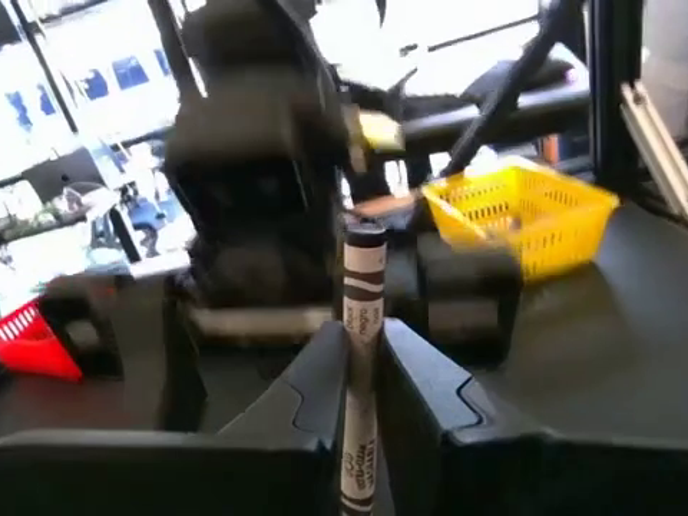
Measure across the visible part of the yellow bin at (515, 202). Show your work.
Physical size ≈ 16.1 cm
Edge pixels: (445, 179), (597, 250)
Size in the image = √((597 - 445)² + (250 - 179)²) = 168 px
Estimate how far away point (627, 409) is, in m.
0.26
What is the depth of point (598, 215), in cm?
37.4
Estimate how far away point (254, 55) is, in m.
0.15
